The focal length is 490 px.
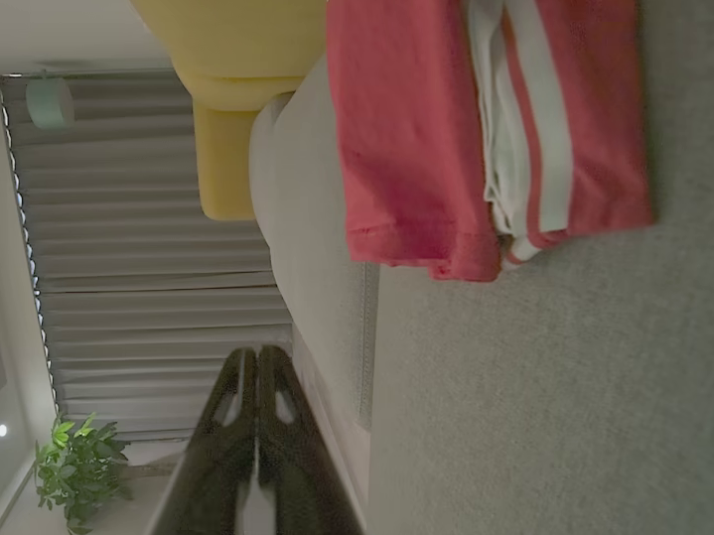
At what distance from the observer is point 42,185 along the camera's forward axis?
3299 mm

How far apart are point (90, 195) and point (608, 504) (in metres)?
3.884

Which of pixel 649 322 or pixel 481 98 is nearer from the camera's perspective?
pixel 649 322

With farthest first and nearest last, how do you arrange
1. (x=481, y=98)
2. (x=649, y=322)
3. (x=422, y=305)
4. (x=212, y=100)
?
(x=212, y=100)
(x=422, y=305)
(x=481, y=98)
(x=649, y=322)

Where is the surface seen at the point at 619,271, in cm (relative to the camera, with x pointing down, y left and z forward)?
(0.2, -7.5, 16.0)

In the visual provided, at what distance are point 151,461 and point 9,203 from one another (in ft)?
7.366

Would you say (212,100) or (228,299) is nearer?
(212,100)

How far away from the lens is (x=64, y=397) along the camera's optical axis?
3.695 meters

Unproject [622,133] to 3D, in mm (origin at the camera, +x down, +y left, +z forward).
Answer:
(-35, -69, 150)

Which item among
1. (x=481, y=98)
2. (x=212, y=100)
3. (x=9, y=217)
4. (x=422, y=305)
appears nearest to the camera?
(x=481, y=98)

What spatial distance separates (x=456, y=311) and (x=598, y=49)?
0.128m

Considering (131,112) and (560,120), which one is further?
(131,112)

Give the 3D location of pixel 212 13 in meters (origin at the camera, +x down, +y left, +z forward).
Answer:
(-0.377, 0.215, 0.737)

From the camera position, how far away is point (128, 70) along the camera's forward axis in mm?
3255

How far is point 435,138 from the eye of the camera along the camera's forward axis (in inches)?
8.47

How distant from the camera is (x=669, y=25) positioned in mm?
147

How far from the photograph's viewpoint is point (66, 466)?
2903 mm

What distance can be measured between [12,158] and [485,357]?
397.0cm

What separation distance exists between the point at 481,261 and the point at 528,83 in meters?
0.059

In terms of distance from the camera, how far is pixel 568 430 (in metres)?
0.175

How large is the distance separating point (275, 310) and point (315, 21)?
10.835ft

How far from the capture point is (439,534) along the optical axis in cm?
26.2

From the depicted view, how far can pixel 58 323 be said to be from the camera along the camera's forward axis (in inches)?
139.53
